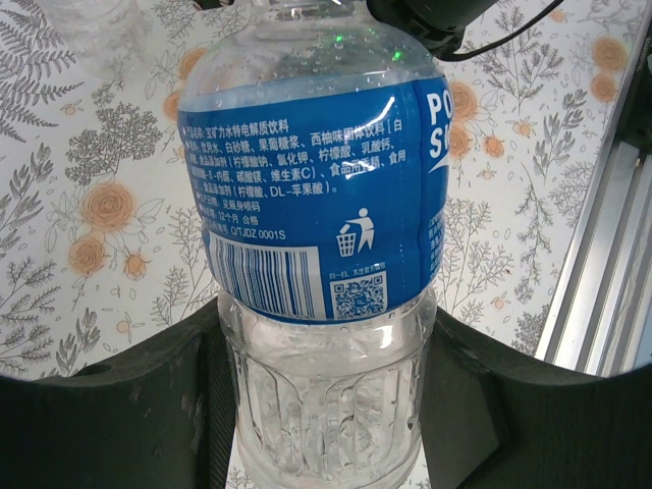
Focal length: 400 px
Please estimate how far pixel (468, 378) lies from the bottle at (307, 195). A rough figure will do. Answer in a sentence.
It's about 49 millimeters.
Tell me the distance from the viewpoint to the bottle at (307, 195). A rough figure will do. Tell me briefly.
Estimated at 71 millimeters.
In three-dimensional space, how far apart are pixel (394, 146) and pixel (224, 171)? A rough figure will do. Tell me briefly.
32 millimeters
